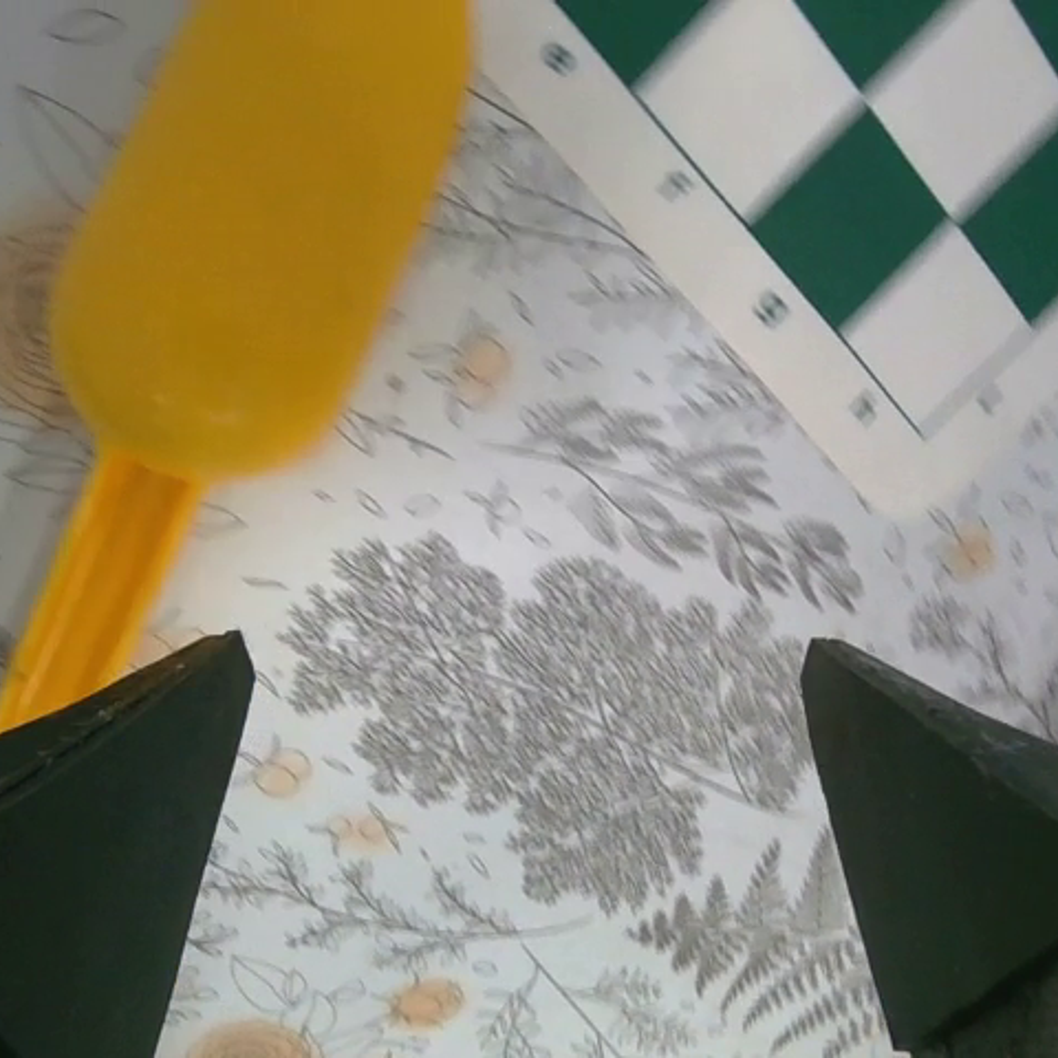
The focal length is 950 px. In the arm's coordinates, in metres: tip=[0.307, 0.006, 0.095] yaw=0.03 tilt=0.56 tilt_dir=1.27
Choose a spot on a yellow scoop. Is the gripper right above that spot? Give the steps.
Yellow scoop: pixel (258, 221)
Going straight down, the gripper lands at: (456, 499)
Error right in the picture ≈ -0.037 m
Error up in the picture ≈ 0.064 m
Picture right, in the arm's axes = (cos(yaw), sin(yaw)) = (cos(0.03), sin(0.03)) = (1.000, 0.030)
Picture up, in the arm's axes = (-sin(yaw), cos(yaw)) = (-0.030, 1.000)
Move = error right × picture right + error up × picture up = -0.037 × (1.000, 0.030) + 0.064 × (-0.030, 1.000) = (-0.039, 0.063) m
Target = tip + move = (0.307, 0.006) + (-0.039, 0.063) = (0.268, 0.069) m
Distance to move = √((-0.039)² + 0.063²) = 0.074 m
Lined up (within 0.02 m)? 0.074 ≥ 0.02, so no
